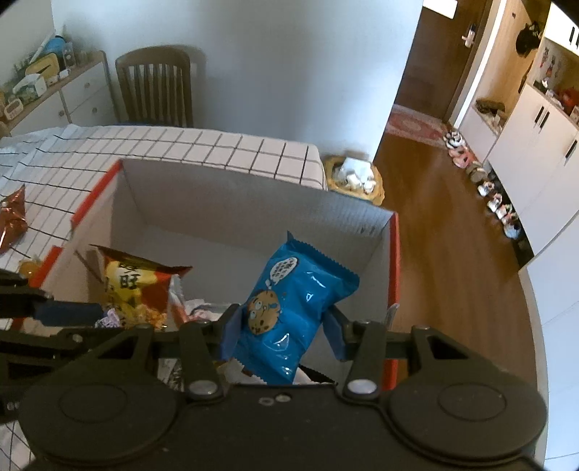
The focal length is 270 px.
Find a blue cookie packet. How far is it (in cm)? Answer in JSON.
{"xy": [300, 282], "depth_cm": 13.6}
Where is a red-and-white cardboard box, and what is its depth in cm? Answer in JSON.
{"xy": [222, 223], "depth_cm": 27.7}
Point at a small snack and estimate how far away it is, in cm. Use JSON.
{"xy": [143, 290], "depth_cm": 19.9}
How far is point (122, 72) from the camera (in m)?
0.832
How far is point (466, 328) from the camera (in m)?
1.052
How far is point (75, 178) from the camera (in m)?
0.357
